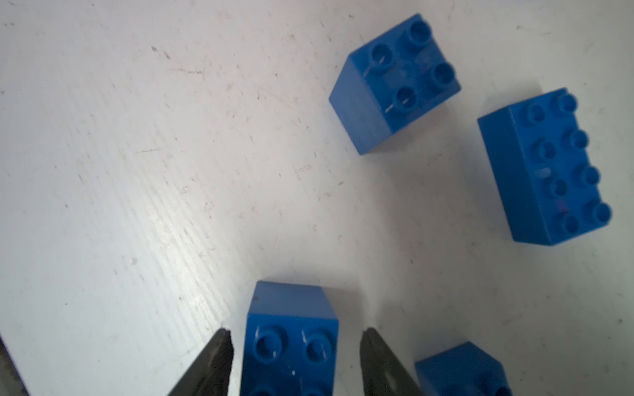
distance camera the surface at <553, 365>
[cm] -> Roughly 14.2 centimetres.
distance camera the long blue brick @ <545, 169>
[cm] -> Roughly 12.6 centimetres.
distance camera the blue cube lego brick @ <289, 349>
[cm] -> Roughly 8.4 centimetres.
distance camera the surface at <248, 167>
[cm] -> Roughly 12.2 centimetres.
distance camera the surface at <506, 94>
[cm] -> Roughly 14.6 centimetres.
